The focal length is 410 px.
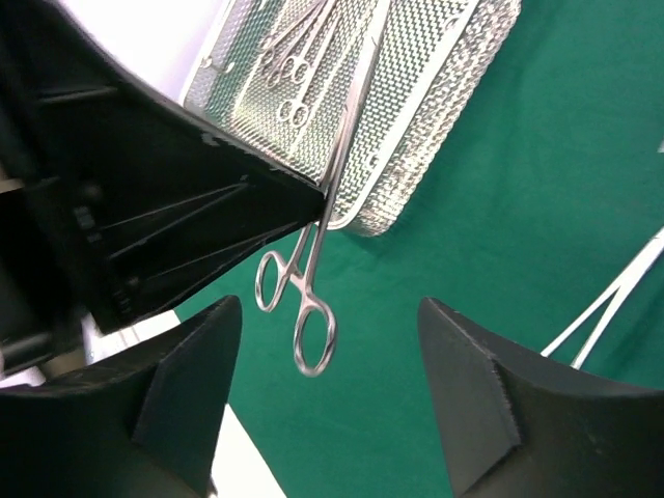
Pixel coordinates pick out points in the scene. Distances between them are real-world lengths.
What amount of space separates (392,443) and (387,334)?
86 millimetres

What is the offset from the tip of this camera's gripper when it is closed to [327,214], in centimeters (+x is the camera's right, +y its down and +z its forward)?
(0.2, -3.1, 0.5)

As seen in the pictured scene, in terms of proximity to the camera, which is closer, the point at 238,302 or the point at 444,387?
the point at 444,387

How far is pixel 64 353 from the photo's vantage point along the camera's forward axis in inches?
3.70

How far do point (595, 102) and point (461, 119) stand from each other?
95 millimetres

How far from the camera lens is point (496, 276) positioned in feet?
0.976

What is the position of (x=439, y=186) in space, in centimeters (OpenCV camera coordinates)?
(9.1, -5.1, 34.1)

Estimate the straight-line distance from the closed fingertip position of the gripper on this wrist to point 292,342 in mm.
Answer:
277

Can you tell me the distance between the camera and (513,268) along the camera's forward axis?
29.1cm

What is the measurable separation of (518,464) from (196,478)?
0.251 ft

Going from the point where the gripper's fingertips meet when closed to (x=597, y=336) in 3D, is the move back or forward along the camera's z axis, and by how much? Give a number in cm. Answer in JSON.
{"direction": "forward", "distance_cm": 10.2}

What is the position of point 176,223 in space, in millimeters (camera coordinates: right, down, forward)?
(-44, -7, 118)

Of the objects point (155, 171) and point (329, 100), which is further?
point (329, 100)

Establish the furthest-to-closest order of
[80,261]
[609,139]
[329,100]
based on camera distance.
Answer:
[329,100] → [609,139] → [80,261]

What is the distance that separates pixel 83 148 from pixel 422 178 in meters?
0.293

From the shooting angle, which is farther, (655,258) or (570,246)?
(570,246)

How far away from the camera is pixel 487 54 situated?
31.6 cm

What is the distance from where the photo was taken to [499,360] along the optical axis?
8.3 centimetres

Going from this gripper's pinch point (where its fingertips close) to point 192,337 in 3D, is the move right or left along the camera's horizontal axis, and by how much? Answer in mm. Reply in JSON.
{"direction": "left", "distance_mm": 31}

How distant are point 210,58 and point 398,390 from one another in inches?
17.74

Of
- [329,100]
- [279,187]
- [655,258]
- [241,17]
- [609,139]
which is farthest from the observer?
[241,17]

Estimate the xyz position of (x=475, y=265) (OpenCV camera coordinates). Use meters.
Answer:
(0.110, 0.013, 0.309)

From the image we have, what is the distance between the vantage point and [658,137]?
0.251 m

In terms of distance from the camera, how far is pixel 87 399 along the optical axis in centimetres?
5.8

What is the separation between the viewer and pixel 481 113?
1.077 ft

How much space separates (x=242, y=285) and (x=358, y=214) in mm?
224

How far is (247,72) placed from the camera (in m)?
0.544
